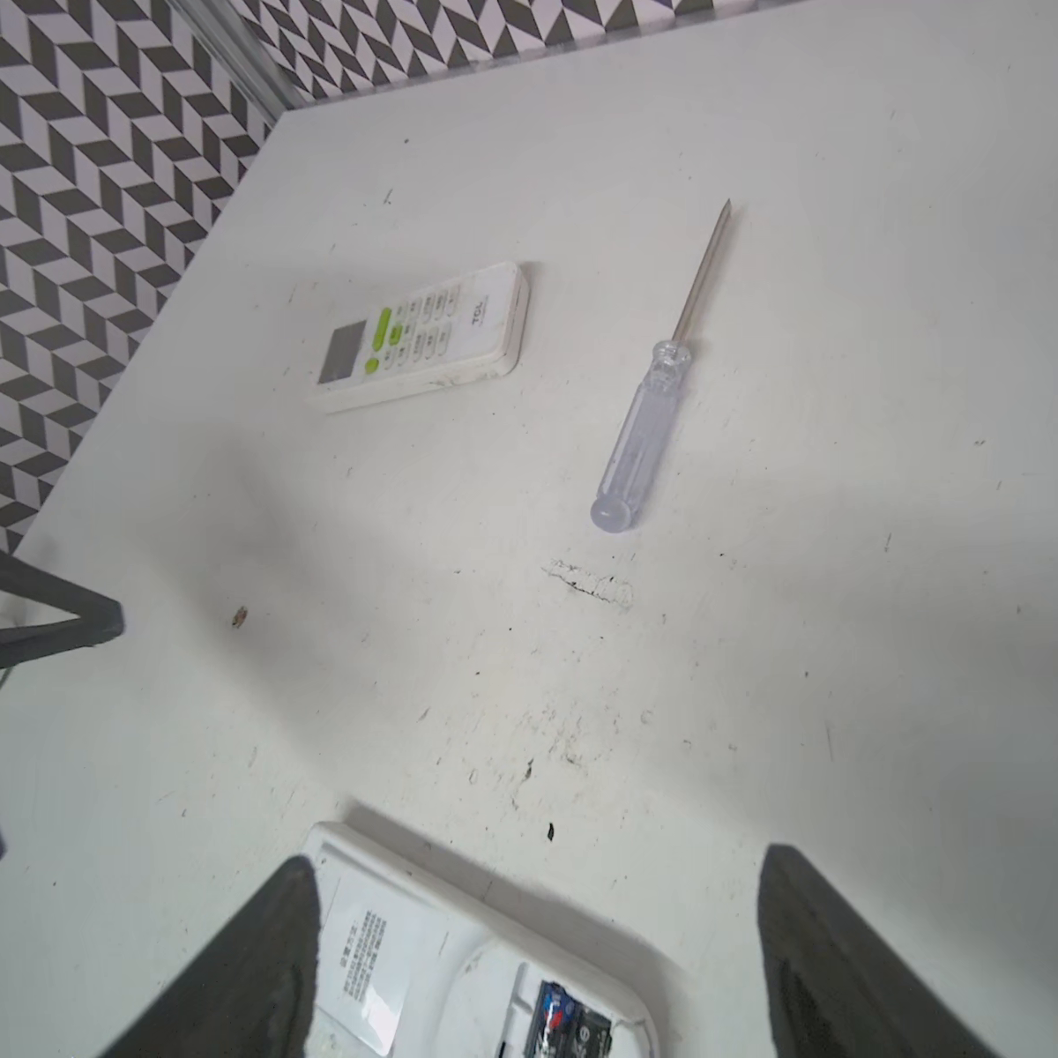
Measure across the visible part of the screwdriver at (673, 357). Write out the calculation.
True span ≈ 14.8 cm
Edges: (607, 531), (730, 210)
Span in the image = √((730 − 607)² + (531 − 210)²) = 344 px
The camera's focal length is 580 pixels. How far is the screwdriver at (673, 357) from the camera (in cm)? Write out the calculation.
Distance = focal length × true span ÷ span in the image = 580 × 14.8 ÷ 344 = 25.0 cm
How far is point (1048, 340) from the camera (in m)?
0.177
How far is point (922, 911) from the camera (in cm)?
14.4
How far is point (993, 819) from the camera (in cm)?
14.4
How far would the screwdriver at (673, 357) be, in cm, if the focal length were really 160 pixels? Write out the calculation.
Distance = focal length × true span ÷ span in the image = 160 × 14.8 ÷ 344 = 6.9 cm
